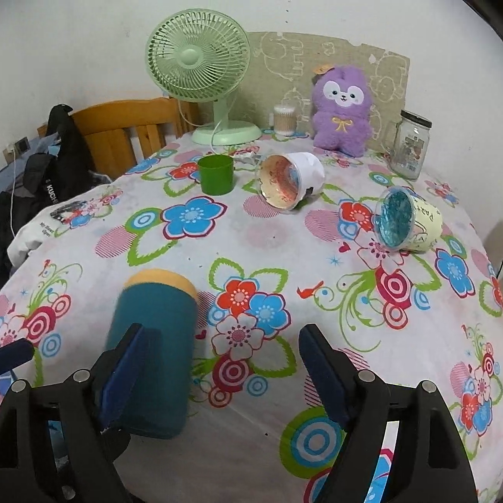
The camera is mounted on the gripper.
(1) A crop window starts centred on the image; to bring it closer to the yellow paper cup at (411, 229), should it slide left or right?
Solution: right
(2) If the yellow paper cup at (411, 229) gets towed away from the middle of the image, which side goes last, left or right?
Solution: left
